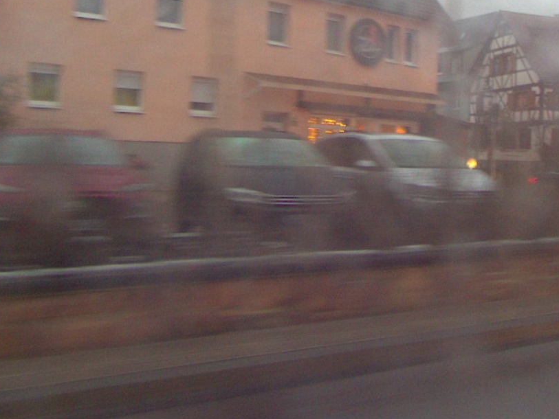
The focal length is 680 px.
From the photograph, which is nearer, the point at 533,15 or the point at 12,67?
the point at 12,67

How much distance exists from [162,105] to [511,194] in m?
15.8

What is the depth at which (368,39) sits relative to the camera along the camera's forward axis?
25.0m

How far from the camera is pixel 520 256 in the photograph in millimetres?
6296

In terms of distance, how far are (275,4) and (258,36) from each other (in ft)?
4.81

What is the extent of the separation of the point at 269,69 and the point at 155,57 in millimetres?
3890

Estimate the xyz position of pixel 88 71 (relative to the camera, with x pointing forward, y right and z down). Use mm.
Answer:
(20560, -5615, -3965)

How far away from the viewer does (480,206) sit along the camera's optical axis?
688 cm

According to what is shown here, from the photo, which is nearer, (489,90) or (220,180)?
(220,180)

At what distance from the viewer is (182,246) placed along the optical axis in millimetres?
5451

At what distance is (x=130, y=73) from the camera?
2133cm

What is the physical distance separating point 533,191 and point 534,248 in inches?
55.9

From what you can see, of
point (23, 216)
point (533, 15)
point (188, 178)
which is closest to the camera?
point (23, 216)

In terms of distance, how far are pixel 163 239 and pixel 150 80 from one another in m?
16.5

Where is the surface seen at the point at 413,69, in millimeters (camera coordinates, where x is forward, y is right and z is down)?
(26292, 5343, -5353)

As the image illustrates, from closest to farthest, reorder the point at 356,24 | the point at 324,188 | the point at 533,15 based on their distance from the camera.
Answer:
the point at 324,188 → the point at 356,24 → the point at 533,15

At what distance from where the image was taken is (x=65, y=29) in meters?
20.2

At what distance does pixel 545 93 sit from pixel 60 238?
1564 inches

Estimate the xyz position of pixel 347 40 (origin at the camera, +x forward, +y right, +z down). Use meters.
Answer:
(24.55, 2.50, -5.99)

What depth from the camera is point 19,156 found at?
16.8ft

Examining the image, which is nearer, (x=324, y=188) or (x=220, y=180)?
(x=220, y=180)

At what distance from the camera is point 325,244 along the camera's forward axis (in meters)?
5.98

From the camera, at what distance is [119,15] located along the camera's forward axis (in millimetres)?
20760
